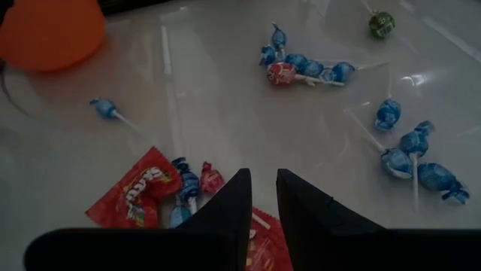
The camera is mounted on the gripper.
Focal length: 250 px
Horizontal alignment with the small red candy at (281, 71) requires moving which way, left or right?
right
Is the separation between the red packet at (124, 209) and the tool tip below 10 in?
yes
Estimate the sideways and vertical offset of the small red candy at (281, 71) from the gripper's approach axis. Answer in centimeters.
3.3 cm to the right, then 2.8 cm up
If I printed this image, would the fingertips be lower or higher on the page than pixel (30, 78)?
lower
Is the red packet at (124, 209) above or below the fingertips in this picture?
below
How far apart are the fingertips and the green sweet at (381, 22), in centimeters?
30.5 cm
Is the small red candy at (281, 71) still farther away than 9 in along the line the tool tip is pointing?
no
